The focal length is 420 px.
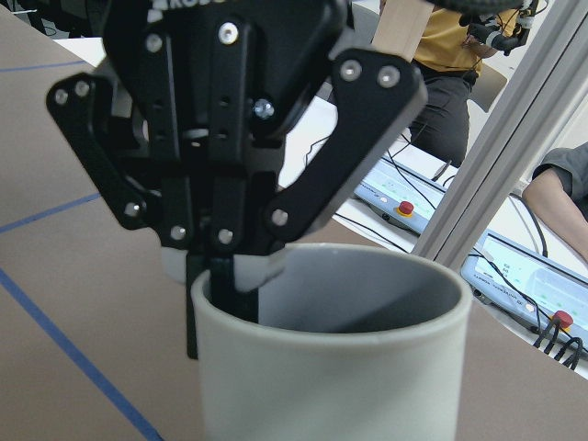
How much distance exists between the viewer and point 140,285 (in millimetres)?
470

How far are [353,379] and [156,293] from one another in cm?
39.3

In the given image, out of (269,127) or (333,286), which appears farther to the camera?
(333,286)

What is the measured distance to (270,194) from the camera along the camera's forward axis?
0.468 feet

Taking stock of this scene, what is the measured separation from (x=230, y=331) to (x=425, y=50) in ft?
5.214

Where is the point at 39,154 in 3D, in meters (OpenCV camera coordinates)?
(-0.367, -0.092, 0.608)

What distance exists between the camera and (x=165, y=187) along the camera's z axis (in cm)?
14.5

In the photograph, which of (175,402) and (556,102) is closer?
(175,402)

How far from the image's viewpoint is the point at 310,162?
0.124 m

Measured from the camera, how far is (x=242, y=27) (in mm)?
120

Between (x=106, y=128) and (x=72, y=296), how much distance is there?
0.347 m

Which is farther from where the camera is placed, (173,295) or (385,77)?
(173,295)

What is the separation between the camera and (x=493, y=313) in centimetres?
74.7

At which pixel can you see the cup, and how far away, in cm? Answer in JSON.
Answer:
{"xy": [322, 368], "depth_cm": 11.3}

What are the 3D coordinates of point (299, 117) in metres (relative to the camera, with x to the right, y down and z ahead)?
(0.001, -0.032, 0.134)

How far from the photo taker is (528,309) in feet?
2.398

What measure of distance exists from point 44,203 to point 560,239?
3.569 ft

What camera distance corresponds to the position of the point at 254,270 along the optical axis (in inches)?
5.66
